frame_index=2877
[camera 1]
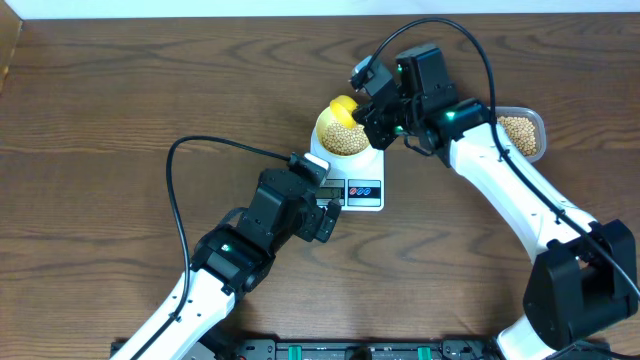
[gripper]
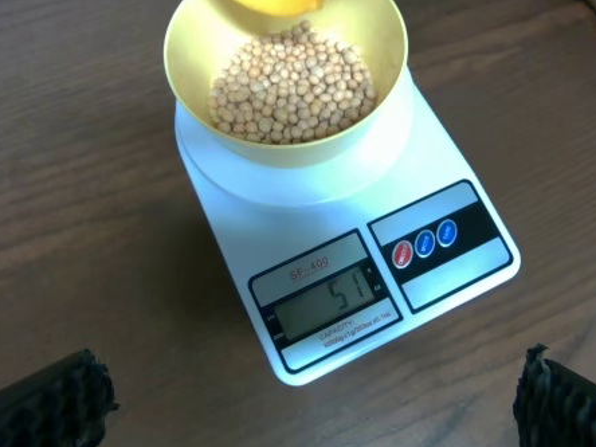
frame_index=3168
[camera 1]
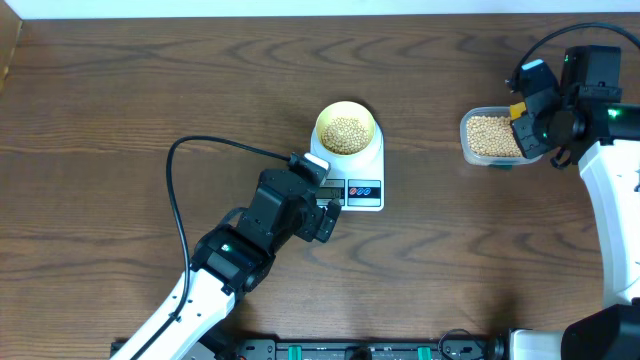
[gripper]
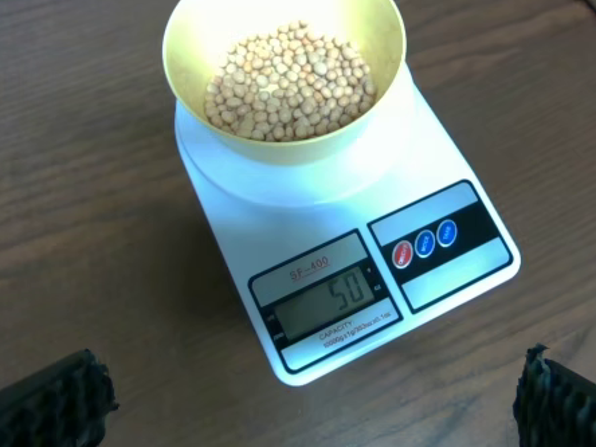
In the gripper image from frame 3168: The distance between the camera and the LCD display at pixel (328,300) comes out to 23.2 cm.
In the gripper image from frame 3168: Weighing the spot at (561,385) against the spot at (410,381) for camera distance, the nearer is the spot at (561,385).
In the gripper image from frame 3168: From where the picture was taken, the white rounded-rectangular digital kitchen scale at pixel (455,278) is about 23.7 cm away.
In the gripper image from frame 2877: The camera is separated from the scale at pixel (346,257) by 23.8 cm.
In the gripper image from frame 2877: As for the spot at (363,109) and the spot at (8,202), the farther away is the spot at (8,202).
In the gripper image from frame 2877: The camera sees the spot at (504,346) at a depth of 23.7 cm.
